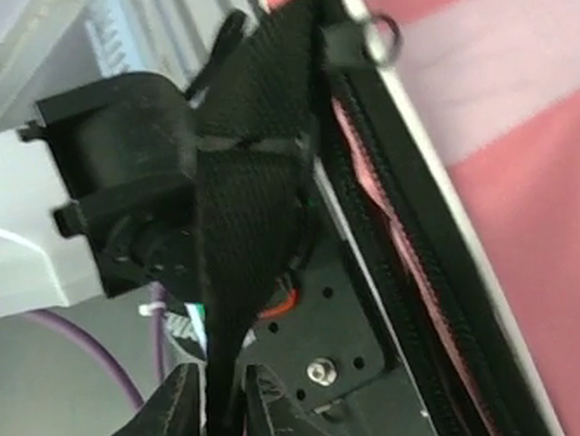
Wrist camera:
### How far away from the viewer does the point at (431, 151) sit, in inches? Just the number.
4.6

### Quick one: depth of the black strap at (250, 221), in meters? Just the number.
0.123

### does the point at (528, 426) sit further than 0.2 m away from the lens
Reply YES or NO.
NO

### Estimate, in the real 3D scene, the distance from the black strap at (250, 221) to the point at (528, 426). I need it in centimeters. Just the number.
6.2

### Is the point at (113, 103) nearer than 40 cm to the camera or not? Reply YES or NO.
YES

